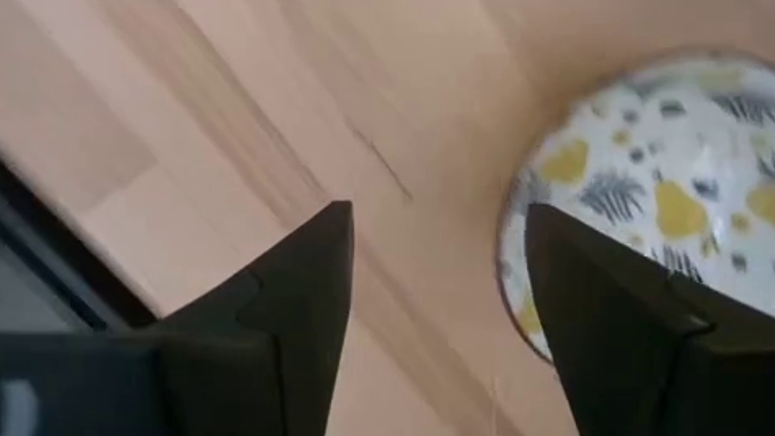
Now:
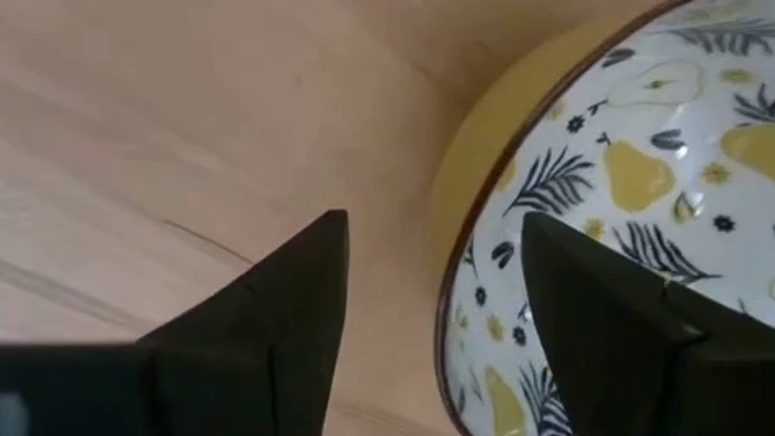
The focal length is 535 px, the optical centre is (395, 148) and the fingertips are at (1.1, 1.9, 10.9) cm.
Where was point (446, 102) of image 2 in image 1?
[540, 105]
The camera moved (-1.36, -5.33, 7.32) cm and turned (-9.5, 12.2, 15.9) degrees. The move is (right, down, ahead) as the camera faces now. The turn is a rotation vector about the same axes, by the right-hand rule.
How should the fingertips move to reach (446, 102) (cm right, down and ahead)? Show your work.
In image 1: (540, 105)
Lens distortion: small
Corrected for the turn = (540, 105) rotated by (9.5, -12.2, -15.9) degrees = (397, -6)
Shift in y = -6 − 102 = -108 px
Pixels from centre = -6 − 148 = -154 px
Depth = (focal length × move down − pixels from centre × move ahead) ÷ shift = (535 × (-5.33) − (-154) × 7.32) ÷ (-108) = (-2851.55 − (-1127.28)) ÷ (-108) = -1724.27 ÷ (-108) = 16.0 cm
Right of the camera = (x − centre x) × depth ÷ focal length = (446 − 395) × 16.0 ÷ 535 = 1.5 cm
Down from the camera = (y − centre y) × depth ÷ focal length = (102 − 148) × 16.0 ÷ 535 = -1.4 cm
From the fingertips = (right, down, depth) − fingertips = (1.5, -1.4, 16.0) − (1.1, 1.9, 10.9) = (0.4, -3.3, 5.1) cm
Between the fingers? no
